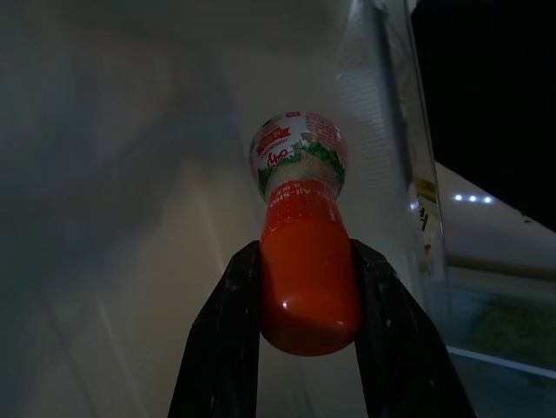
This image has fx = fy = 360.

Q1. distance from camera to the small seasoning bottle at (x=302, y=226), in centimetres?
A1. Looks like 9.3 centimeters.

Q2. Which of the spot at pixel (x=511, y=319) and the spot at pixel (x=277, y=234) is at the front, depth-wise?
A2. Looks like the spot at pixel (x=277, y=234).

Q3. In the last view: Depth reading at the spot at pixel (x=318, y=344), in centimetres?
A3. About 8.3 centimeters.

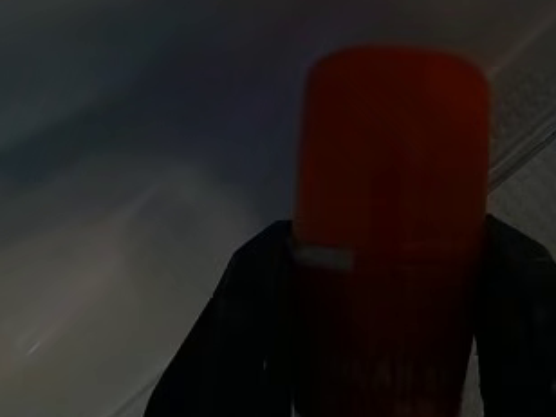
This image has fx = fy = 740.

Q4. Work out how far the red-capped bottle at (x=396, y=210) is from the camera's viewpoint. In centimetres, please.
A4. Maybe 8.7 centimeters.

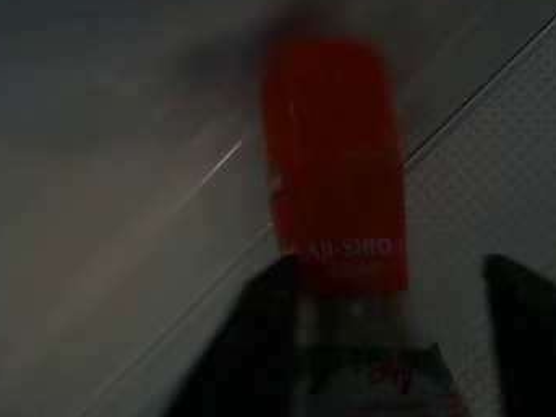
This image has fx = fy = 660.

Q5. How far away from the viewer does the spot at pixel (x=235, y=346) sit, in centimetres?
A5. That's 9.2 centimeters.

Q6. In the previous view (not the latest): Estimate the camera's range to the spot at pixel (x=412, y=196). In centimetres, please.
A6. It's 8.8 centimeters away.

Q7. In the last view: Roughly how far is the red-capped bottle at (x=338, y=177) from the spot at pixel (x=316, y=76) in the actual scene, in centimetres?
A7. Approximately 1.8 centimeters.

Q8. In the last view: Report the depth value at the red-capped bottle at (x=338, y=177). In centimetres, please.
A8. The red-capped bottle at (x=338, y=177) sits about 11.6 centimeters away.

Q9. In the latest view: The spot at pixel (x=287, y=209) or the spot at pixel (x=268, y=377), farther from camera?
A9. I think the spot at pixel (x=287, y=209).

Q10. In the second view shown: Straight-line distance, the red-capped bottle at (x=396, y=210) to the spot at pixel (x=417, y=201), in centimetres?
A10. I'd say 0.3 centimeters.

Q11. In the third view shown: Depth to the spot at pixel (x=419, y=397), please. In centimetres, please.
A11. 10.4 centimeters from the camera.

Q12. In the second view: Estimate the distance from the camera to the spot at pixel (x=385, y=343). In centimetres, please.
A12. That's 8.8 centimeters.

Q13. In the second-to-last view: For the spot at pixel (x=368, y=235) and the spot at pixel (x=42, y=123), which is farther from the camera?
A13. The spot at pixel (x=42, y=123) is farther.

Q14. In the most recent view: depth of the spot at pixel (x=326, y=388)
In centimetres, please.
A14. It's 10.5 centimeters away.

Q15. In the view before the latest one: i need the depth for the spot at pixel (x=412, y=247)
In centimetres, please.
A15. Around 8.7 centimeters.

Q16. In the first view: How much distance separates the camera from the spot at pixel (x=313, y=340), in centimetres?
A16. 8.2 centimeters from the camera.

